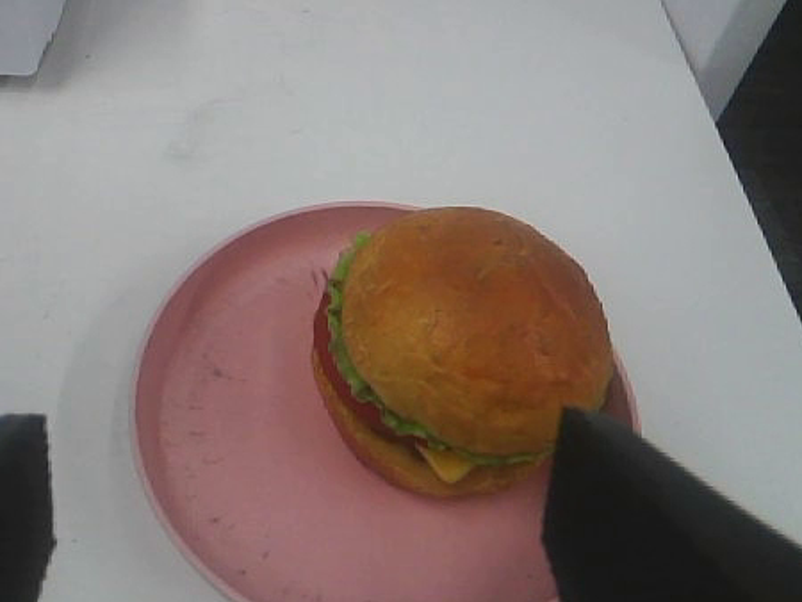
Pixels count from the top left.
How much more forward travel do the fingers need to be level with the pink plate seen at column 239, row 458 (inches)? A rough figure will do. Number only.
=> 9
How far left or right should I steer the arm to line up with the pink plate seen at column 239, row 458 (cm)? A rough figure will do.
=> left 2
